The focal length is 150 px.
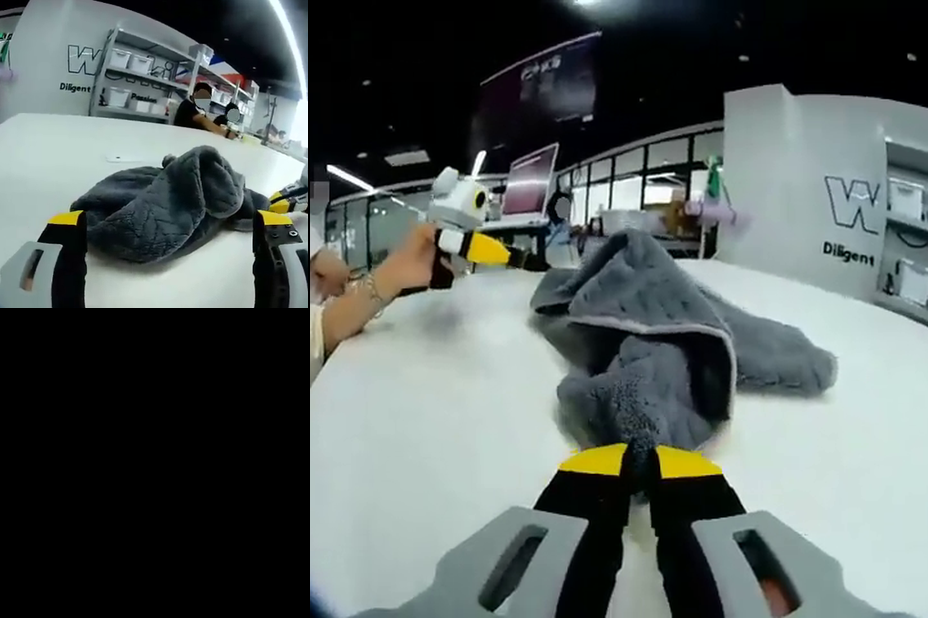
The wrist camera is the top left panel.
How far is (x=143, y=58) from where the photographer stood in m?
1.821

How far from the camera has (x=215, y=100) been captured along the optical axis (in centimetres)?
300.6

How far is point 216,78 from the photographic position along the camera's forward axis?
3.018 metres

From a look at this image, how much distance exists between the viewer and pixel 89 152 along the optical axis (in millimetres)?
378

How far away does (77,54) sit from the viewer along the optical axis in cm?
180.4

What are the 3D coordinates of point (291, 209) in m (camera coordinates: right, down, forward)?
(0.268, 0.119, 0.194)

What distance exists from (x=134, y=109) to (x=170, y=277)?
2356 millimetres

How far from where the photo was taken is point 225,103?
3204 mm

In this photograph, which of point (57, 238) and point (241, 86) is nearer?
point (57, 238)

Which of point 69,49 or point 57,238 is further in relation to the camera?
point 69,49

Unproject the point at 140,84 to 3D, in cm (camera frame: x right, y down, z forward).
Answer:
(-26.2, -128.7, 261.7)

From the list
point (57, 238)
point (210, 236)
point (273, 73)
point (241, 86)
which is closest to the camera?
point (57, 238)

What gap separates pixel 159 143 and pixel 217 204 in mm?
457

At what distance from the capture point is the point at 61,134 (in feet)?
1.489

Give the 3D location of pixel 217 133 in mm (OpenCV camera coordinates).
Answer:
(598, -196, 1349)

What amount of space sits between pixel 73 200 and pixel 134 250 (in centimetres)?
13.4

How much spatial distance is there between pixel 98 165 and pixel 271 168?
76.4 centimetres

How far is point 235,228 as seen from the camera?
20.2 centimetres

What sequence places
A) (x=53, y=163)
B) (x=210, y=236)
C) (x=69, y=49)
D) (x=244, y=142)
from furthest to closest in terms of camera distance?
(x=69, y=49) → (x=244, y=142) → (x=53, y=163) → (x=210, y=236)

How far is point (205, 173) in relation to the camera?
6.73 inches

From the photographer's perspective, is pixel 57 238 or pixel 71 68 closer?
pixel 57 238

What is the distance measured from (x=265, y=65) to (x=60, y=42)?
4.710m

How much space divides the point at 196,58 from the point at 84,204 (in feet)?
9.216
